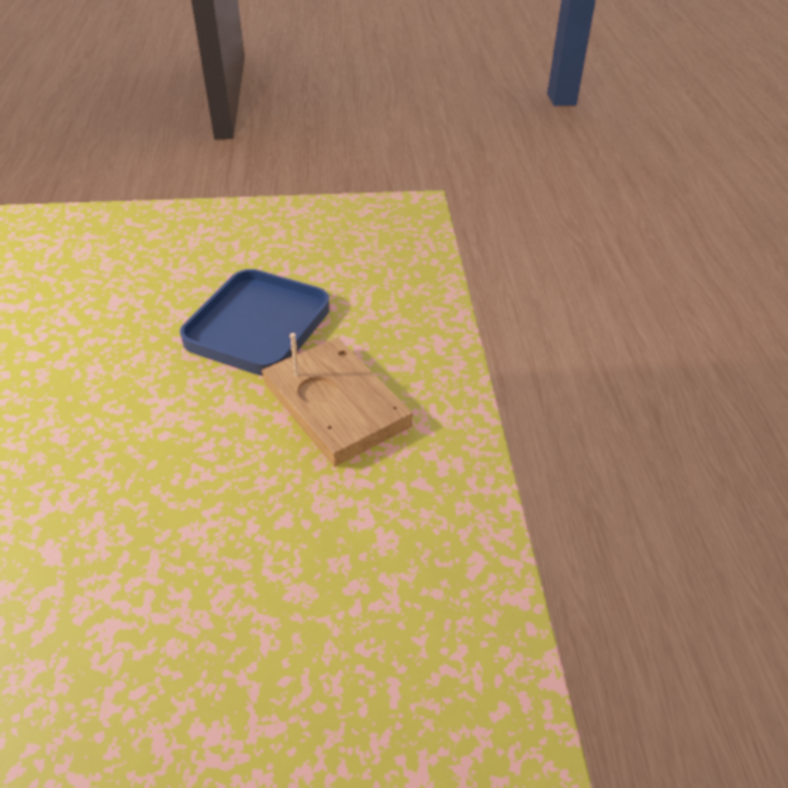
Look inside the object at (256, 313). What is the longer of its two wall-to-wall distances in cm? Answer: around 15.4 centimeters
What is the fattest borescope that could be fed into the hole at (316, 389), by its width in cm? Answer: around 4.5 centimeters
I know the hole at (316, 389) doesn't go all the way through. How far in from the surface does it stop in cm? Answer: around 0.7 centimeters
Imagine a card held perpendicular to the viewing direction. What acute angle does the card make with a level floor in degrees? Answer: around 45 deg
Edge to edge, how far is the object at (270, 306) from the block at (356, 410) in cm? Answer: around 0.7 centimeters
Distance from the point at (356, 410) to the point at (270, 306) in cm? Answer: around 23.9 centimeters
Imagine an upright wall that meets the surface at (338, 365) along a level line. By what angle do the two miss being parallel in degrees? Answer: around 89 deg
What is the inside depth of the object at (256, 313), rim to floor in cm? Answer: around 1.5 centimeters
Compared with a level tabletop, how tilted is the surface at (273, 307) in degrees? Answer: around 0 deg
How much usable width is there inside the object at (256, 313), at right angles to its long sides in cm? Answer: around 13.4 centimeters
